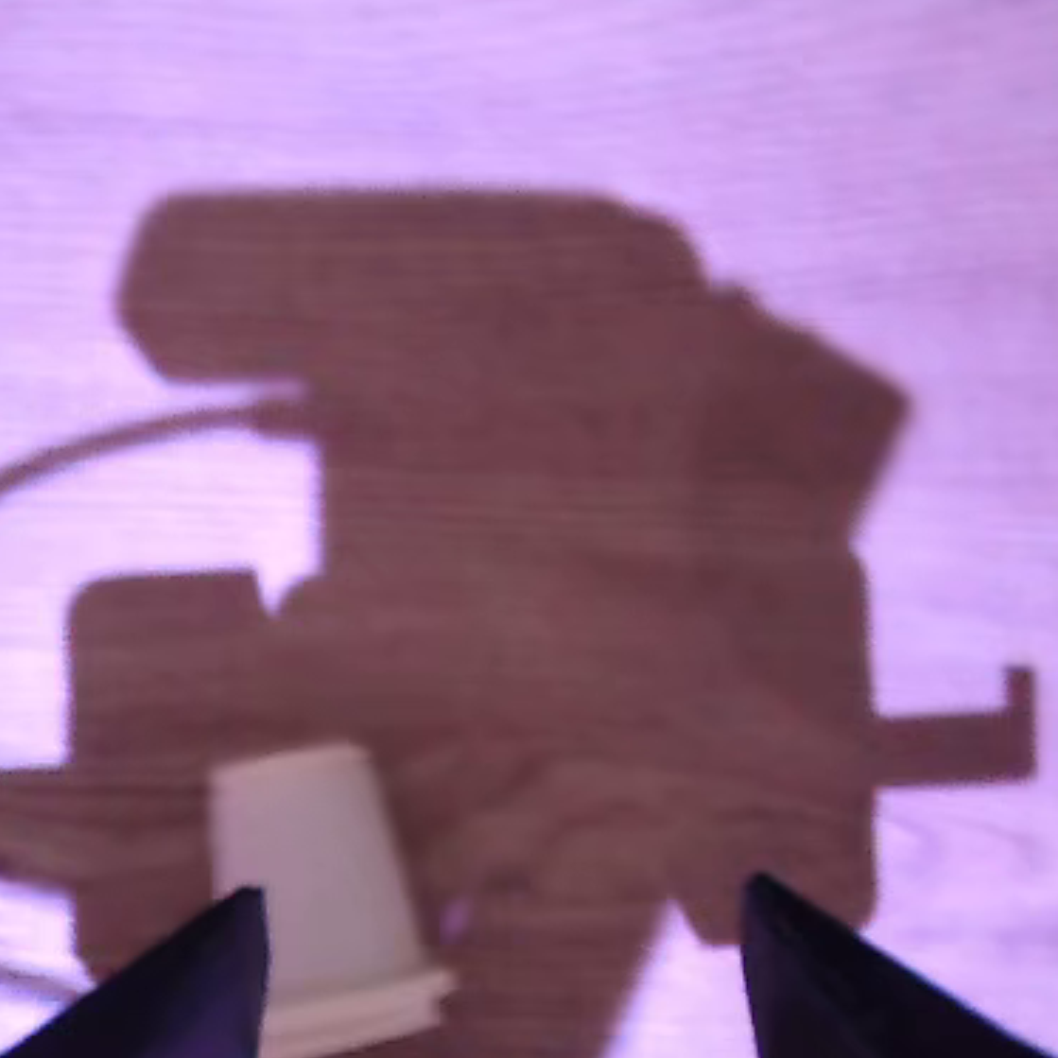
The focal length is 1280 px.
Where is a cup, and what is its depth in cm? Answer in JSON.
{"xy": [304, 832], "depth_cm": 20.1}
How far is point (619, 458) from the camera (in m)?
0.217
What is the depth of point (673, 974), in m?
0.216
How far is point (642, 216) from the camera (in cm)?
21.8
